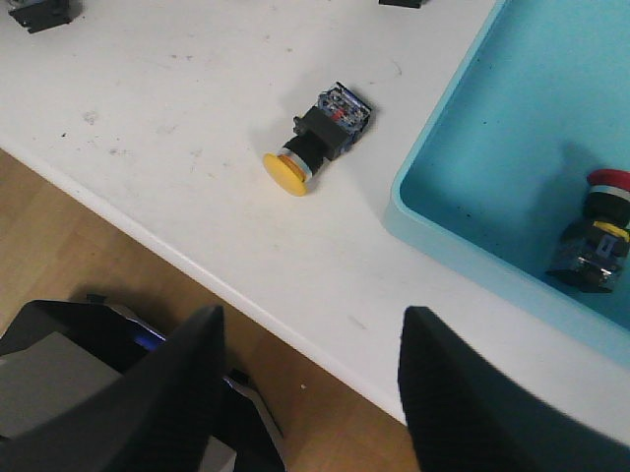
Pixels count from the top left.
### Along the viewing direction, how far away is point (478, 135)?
35.0 cm.

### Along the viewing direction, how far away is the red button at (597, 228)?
30.4 cm.

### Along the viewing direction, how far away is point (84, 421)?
6.7 cm.

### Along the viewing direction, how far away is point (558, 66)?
35.9 cm.

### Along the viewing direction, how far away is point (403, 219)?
26.0 cm.

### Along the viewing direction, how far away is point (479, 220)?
34.0 cm.

